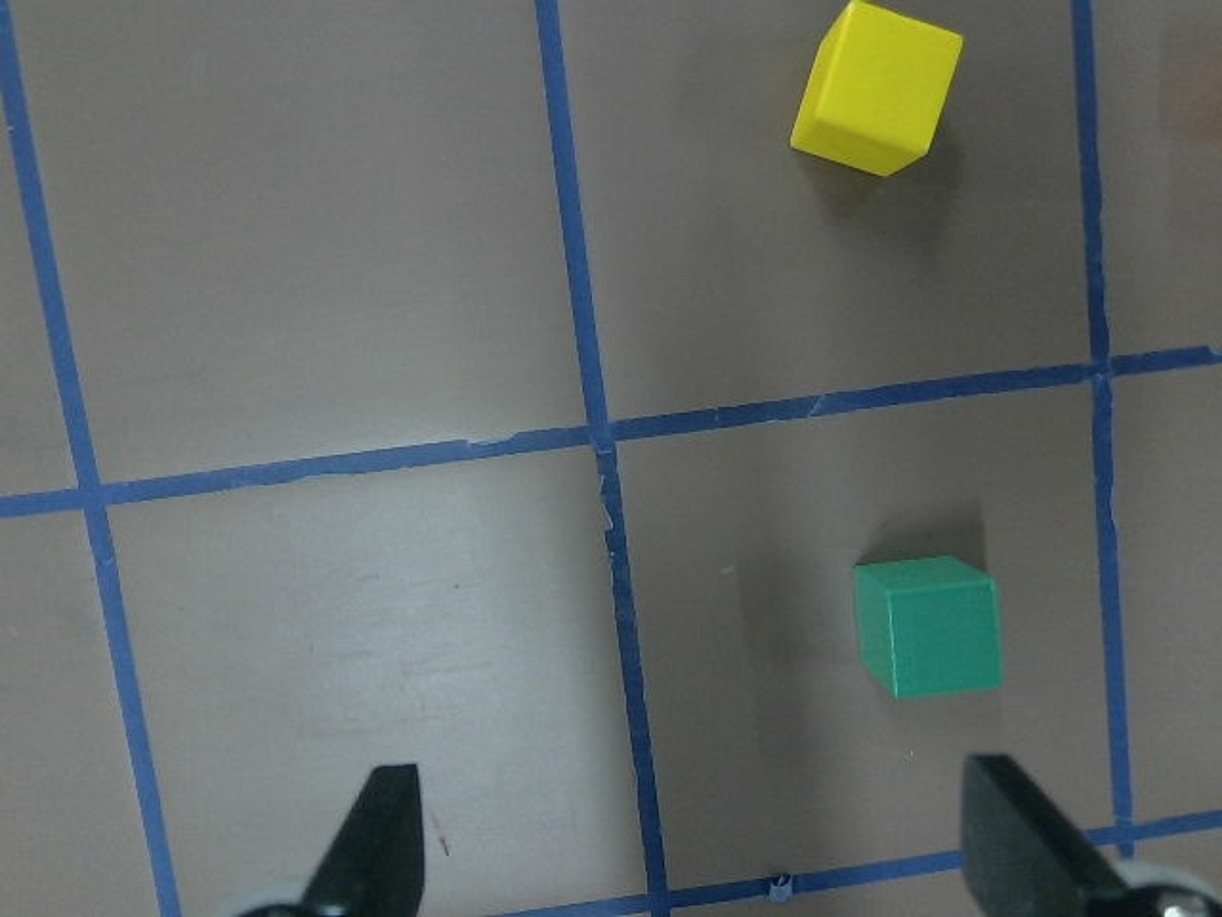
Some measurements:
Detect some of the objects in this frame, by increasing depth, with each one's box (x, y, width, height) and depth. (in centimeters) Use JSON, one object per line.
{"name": "yellow cube", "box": [790, 0, 172, 176], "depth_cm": 36.2}
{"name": "green cube", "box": [855, 556, 147, 143], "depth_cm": 38.9}

